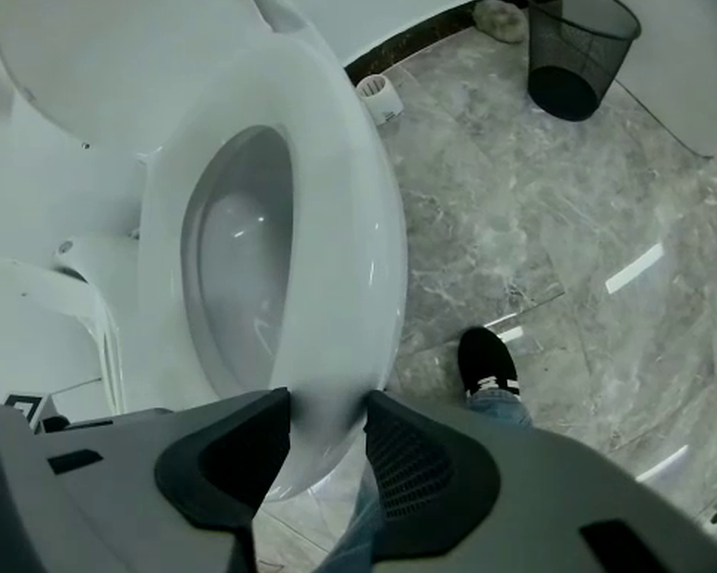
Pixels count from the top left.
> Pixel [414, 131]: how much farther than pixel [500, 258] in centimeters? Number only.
8.8
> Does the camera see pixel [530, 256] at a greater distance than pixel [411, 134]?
No.
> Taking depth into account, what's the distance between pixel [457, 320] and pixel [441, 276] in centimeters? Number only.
10.2
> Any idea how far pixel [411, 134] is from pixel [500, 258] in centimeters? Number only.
38.6
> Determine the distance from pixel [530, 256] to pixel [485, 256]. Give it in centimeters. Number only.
9.5
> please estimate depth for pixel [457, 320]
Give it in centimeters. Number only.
46.5
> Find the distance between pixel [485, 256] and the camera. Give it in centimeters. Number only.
44.9
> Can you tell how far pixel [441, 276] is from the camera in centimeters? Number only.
48.5
